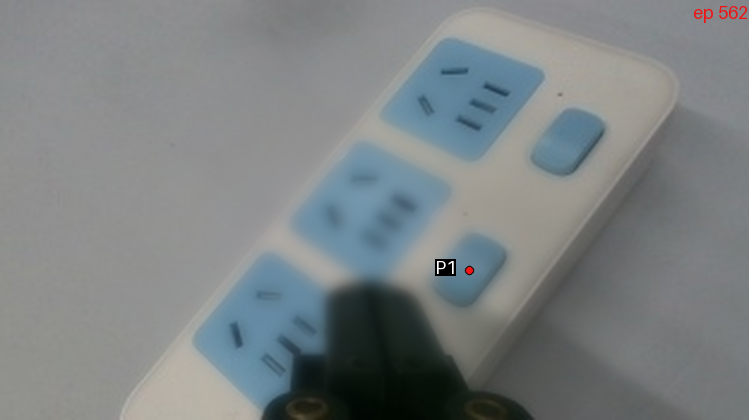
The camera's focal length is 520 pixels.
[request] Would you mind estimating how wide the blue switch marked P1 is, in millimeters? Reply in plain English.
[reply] Somewhere near 12 mm.
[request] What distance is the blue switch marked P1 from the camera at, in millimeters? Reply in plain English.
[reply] 126 mm, roughly.
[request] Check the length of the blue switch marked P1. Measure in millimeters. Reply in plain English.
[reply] It's about 18 mm long.
